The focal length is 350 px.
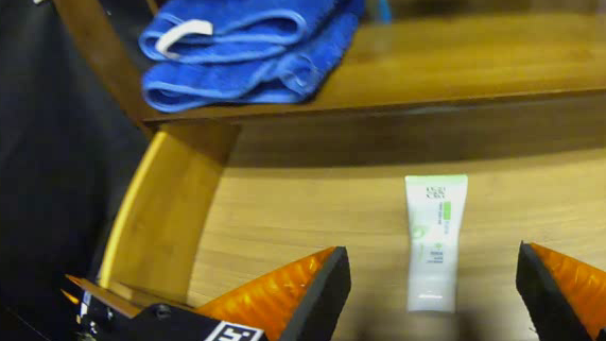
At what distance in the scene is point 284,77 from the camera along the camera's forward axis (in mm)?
233

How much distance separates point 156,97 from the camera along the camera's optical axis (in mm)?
293

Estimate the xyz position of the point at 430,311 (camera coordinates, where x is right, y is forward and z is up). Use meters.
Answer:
(0.085, 0.236, -0.128)

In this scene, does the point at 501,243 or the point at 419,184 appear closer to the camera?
the point at 501,243

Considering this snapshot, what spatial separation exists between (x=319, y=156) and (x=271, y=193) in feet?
0.226

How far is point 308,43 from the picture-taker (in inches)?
9.59

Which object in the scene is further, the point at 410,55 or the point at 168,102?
the point at 168,102

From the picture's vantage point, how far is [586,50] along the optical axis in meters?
0.181

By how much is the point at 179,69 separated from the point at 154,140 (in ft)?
0.307

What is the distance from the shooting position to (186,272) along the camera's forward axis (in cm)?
33.1

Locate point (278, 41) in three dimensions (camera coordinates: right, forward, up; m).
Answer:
(-0.023, 0.241, 0.104)

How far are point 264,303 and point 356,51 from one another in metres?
0.238

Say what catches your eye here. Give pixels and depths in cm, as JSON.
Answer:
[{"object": "countertop", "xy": [532, 48], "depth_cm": 20.4}]

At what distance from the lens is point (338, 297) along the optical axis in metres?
0.136

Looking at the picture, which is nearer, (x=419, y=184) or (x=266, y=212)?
(x=419, y=184)

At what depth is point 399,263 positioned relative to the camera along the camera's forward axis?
0.269 metres

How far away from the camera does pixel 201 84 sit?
26.8cm

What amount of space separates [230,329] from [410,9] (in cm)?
33.3
